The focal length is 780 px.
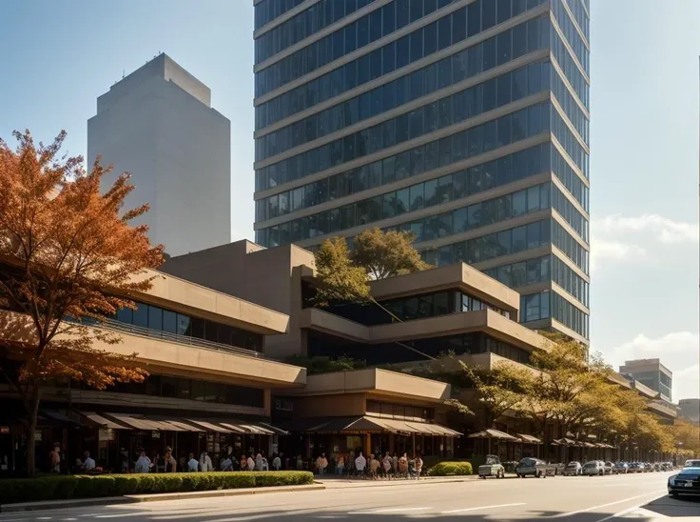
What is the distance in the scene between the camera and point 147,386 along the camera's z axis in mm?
39781

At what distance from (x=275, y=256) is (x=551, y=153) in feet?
114

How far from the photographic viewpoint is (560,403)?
62.6m

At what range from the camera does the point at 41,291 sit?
107ft

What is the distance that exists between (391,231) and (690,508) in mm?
52742

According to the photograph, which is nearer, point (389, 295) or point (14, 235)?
point (14, 235)

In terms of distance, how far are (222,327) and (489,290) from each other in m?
27.9

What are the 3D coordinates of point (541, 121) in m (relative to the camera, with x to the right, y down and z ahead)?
(19.45, -14.14, 78.94)

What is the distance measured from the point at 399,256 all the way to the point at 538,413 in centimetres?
1861

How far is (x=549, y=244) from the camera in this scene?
77.9m

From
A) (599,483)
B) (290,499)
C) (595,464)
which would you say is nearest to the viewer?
(290,499)

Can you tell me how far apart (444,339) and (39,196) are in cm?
4071

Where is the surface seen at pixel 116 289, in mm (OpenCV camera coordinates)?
(-9213, 1107, 30688)

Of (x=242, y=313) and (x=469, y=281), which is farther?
(x=469, y=281)

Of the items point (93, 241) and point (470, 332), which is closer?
point (93, 241)

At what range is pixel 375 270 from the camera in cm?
7319

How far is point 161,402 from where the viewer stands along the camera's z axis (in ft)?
132

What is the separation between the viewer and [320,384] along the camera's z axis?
169 ft

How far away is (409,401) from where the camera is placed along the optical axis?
5588 cm

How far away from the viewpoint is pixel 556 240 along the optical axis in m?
79.8

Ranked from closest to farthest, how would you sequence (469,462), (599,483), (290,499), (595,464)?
1. (290,499)
2. (599,483)
3. (469,462)
4. (595,464)

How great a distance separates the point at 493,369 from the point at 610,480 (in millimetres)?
12522

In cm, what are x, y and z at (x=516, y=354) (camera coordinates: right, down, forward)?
(1513, 849, 7050)
